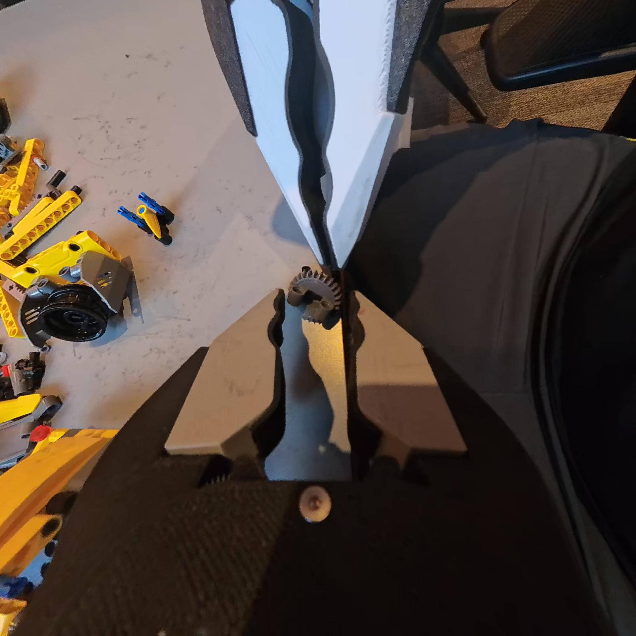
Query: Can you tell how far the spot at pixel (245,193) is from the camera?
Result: Approximately 0.179 m.
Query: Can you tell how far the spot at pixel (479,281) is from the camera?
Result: Approximately 0.221 m.
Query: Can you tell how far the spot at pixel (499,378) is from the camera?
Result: Approximately 0.206 m.
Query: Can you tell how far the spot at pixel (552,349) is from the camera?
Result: Approximately 0.189 m.
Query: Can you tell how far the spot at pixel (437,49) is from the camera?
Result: Approximately 0.750 m.
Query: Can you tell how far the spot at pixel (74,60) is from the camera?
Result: Approximately 0.249 m.
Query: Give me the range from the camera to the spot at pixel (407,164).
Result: Approximately 0.260 m.
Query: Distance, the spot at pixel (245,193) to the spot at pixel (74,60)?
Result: Approximately 0.249 m.
